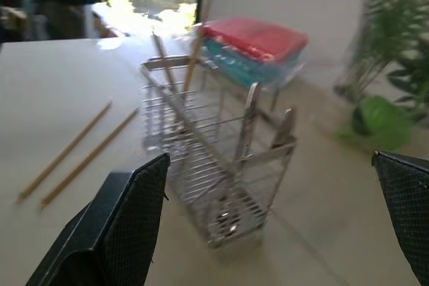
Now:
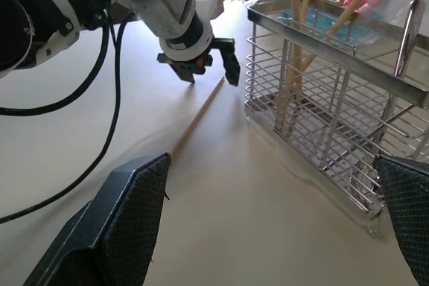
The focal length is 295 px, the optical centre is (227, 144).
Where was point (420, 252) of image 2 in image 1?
on the gripper
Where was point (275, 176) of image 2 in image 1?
hidden
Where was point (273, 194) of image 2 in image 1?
hidden
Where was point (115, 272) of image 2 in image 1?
on the gripper
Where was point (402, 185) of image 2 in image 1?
on the gripper
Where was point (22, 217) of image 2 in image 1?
out of view
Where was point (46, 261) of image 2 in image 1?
on the gripper
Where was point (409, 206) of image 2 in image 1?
on the gripper
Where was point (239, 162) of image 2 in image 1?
hidden
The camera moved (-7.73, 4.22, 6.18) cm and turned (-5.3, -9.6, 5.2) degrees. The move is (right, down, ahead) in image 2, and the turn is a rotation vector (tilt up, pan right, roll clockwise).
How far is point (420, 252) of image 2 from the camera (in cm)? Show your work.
In image 1: it moves with the camera, so can't triangulate
Estimated depth ≈ 7.5 cm
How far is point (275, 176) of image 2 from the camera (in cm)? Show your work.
In image 1: hidden, so can't triangulate
Estimated depth ≈ 30.6 cm
